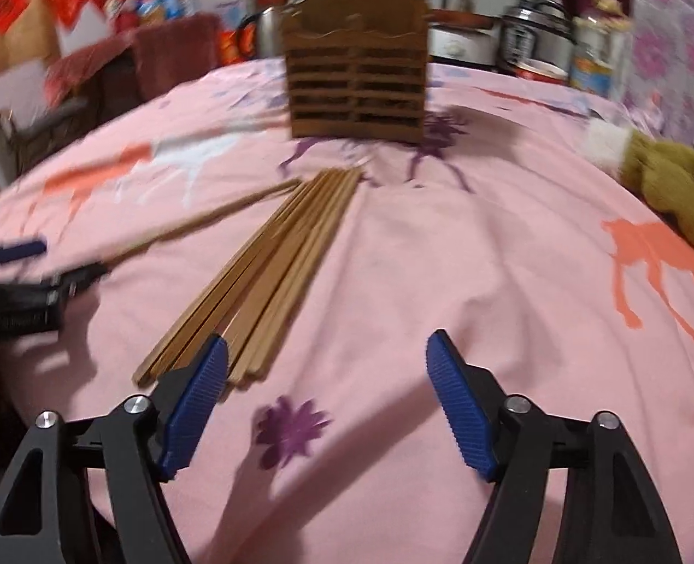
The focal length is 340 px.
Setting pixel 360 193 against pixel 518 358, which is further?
pixel 360 193

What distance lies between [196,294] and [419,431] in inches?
5.34

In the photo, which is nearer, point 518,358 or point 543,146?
point 518,358

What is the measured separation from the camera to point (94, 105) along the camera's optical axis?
4.903 ft

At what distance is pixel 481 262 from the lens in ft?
0.593

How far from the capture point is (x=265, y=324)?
0.162 m

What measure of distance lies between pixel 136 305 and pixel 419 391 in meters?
0.159

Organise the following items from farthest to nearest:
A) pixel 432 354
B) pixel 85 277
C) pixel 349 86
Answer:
1. pixel 349 86
2. pixel 85 277
3. pixel 432 354

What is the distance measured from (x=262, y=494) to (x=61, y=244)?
263 mm

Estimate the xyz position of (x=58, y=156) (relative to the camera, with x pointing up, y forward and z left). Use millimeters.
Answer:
(196, 374, 478)

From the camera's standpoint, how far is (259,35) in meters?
0.876

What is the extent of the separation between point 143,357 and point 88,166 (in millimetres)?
317

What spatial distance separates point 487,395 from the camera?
8.3 centimetres

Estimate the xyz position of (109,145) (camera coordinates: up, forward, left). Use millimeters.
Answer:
(194, 372, 350)

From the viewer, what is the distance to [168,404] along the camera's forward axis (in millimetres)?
75

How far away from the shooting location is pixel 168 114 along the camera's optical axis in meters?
0.446

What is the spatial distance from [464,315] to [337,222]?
108mm

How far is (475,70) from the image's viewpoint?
1.948 ft

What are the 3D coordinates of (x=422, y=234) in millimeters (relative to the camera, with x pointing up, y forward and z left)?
(29, 208, -48)

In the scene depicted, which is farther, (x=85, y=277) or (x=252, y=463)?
(x=85, y=277)

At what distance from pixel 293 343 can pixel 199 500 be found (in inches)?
3.30

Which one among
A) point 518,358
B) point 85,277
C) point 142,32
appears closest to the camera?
point 518,358

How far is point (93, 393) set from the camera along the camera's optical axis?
126 millimetres
